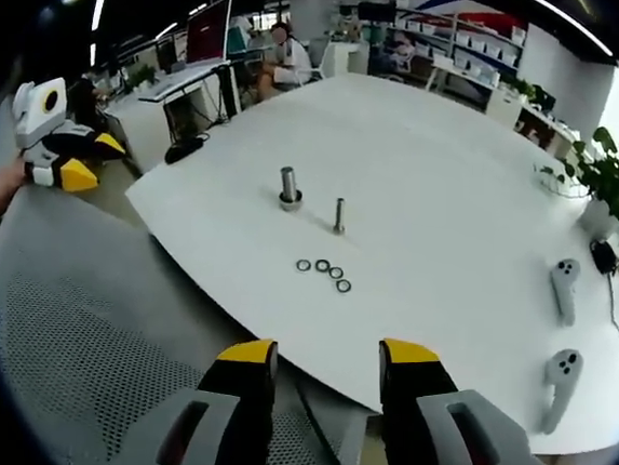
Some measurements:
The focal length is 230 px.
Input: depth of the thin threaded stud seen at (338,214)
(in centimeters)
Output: About 29.4 centimeters
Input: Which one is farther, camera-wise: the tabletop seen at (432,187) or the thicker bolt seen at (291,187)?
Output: The tabletop
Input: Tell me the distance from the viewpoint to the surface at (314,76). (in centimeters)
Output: About 211.3 centimeters
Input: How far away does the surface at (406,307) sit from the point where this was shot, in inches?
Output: About 9.7 inches
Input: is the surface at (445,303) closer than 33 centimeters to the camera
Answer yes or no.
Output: Yes
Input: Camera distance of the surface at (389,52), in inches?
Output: About 124.9 inches
